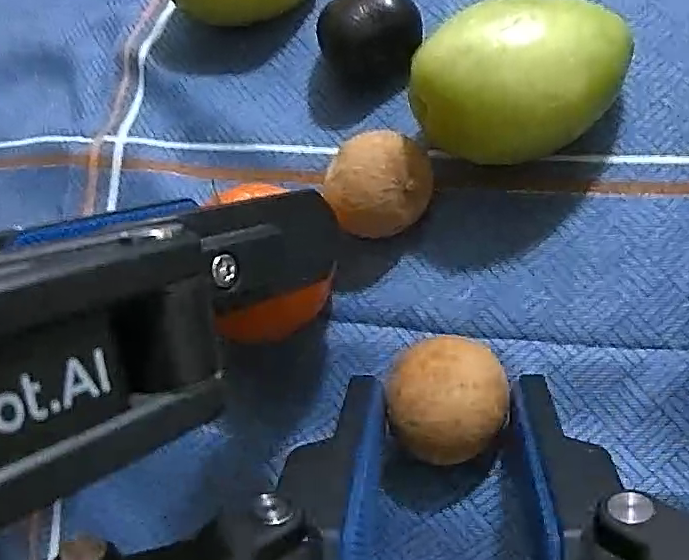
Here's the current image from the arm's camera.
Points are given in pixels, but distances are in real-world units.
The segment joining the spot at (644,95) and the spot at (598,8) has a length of 3 cm.
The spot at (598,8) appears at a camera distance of 12 cm.
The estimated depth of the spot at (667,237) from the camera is 12 cm.
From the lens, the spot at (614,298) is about 13 cm away.
